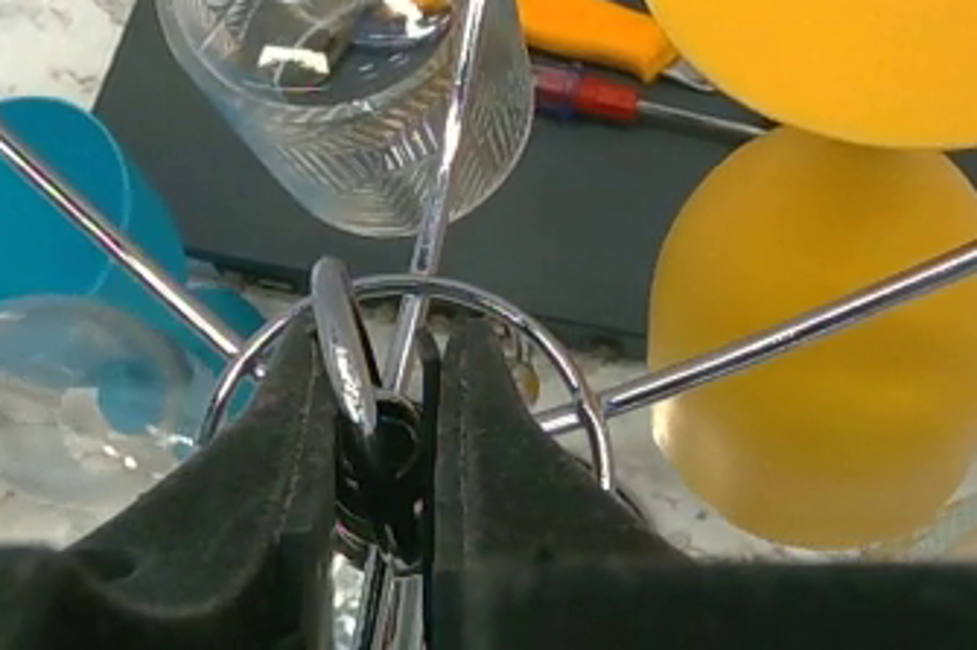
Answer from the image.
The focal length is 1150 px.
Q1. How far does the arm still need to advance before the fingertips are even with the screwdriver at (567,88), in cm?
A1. 25.6cm

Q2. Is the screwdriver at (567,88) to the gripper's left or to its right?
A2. right

